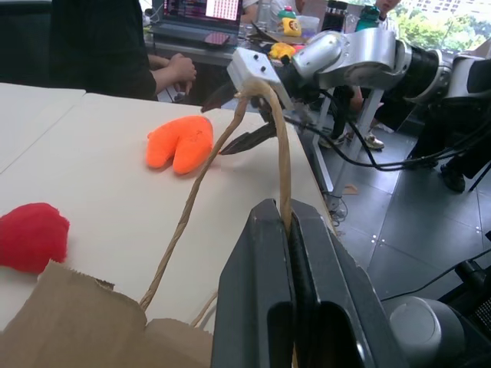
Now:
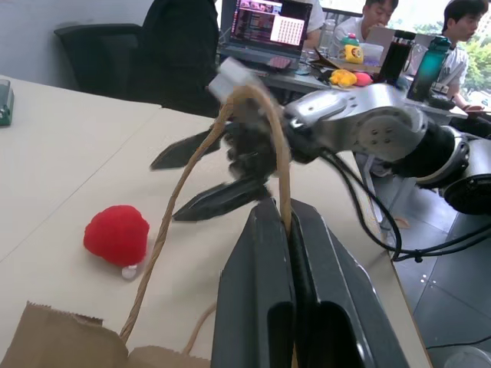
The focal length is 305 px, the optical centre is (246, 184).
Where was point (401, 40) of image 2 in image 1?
[334, 10]
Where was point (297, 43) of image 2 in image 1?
[234, 18]
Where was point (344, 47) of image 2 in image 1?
[282, 20]
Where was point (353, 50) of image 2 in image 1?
[290, 23]
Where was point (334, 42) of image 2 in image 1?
[271, 17]
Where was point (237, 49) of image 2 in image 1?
[172, 27]
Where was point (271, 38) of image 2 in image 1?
[207, 14]
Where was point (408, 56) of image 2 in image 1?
[342, 27]
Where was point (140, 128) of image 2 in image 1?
[63, 117]
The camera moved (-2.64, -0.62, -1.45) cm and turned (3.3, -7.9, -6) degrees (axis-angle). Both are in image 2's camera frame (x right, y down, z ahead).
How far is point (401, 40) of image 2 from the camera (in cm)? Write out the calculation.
Same point in image 1: (334, 10)
Lens distortion: small
With the camera's turn undone = (334, 10) rotated by (-3.3, 7.9, 6) degrees = (396, 36)
Parallax in x = 396 - 401 = -5 px, too small to triangulate
Depth by eye ≈ 106.7 cm
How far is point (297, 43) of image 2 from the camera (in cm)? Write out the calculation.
Same point in image 1: (234, 18)
Lens distortion: small
With the camera's turn undone = (234, 18) rotated by (-3.3, 7.9, 6) degrees = (292, 41)
Parallax in x = 292 - 297 = -5 px, too small to triangulate
Depth by eye ≈ 125.2 cm
